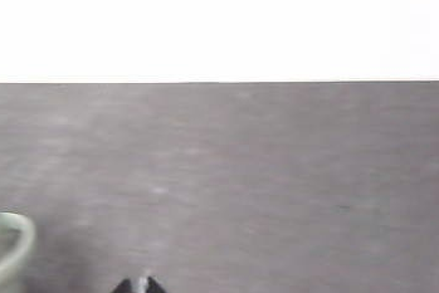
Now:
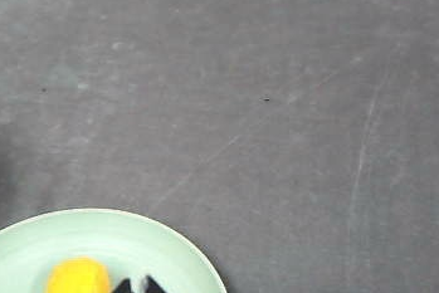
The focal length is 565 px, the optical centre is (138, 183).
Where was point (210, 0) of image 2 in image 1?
[283, 107]
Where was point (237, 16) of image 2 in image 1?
[309, 123]
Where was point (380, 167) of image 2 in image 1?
out of view
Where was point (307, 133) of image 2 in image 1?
[385, 242]
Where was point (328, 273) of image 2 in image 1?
out of view
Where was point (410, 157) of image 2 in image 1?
out of view
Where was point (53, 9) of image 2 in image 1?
[133, 117]
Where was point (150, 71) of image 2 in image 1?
[224, 176]
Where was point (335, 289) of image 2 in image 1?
out of view
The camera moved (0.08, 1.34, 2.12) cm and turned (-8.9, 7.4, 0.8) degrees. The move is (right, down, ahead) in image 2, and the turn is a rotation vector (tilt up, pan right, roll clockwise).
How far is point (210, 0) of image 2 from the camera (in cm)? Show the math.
Match in image 1: (283, 107)
Lens distortion: small
Without the rotation = (283, 107) rotated by (8.9, -7.4, -0.8) degrees = (209, 16)
Disparity in y = 16 - 0 = 16 px
Pixels from centre = 16 - 183 = -167 px
Depth = (focal length * move down - pixels from centre * move ahead) / disparity = (565 * 1.34 - (-167) * 2.12) / 16 = (757.1 - (-354.04)) / 16 = 1111.14 / 16 = 69.4 cm
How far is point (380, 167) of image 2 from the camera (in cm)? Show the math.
Match in image 1: out of view, so can't triangulate
Depth ~ 46.4 cm
